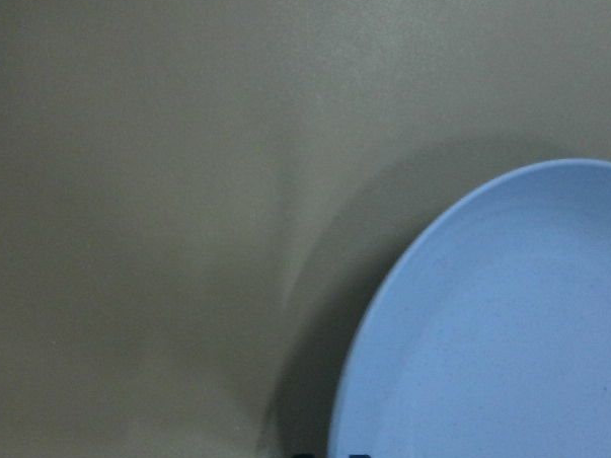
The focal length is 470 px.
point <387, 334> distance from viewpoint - 173mm
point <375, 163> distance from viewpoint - 189mm
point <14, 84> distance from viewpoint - 152mm
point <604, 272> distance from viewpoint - 213mm
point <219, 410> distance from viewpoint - 166mm
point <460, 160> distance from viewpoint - 202mm
